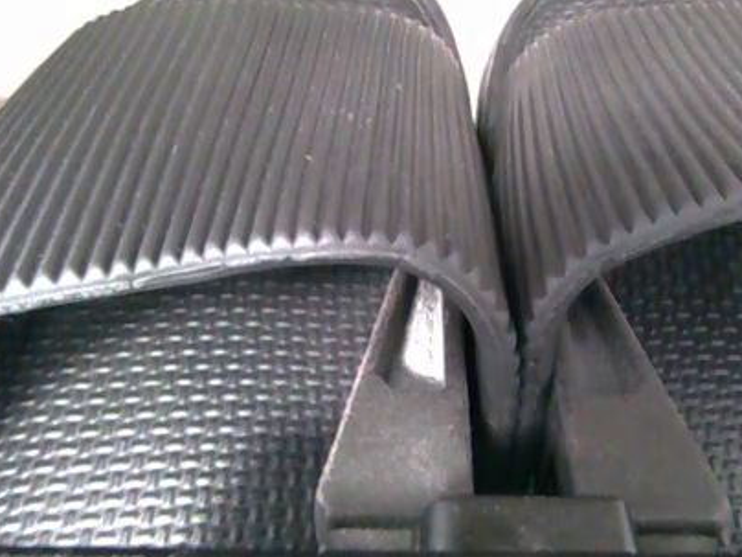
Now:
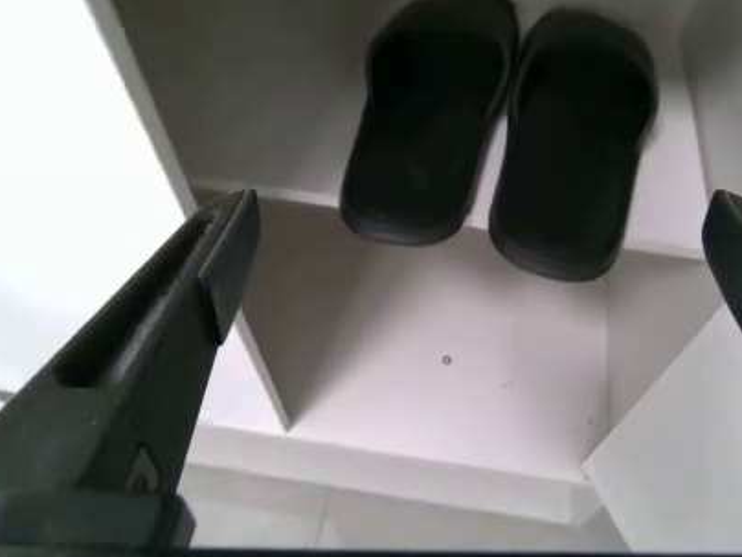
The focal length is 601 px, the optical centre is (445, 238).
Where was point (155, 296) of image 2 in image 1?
on the gripper
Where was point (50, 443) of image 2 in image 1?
on the gripper
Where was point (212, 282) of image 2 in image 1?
on the gripper
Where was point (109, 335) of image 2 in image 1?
on the gripper
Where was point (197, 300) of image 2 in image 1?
on the gripper
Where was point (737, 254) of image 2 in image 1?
on the gripper
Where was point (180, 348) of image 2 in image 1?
on the gripper
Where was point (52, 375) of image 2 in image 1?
on the gripper
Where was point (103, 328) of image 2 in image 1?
on the gripper
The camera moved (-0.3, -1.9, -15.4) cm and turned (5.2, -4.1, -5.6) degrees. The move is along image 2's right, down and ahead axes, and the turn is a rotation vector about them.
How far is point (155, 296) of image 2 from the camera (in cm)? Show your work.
Match in image 1: it moves with the camera, so can't triangulate
Depth: about 8.9 cm
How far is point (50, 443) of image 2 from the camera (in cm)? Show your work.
Match in image 1: it moves with the camera, so can't triangulate
Depth: about 6.5 cm
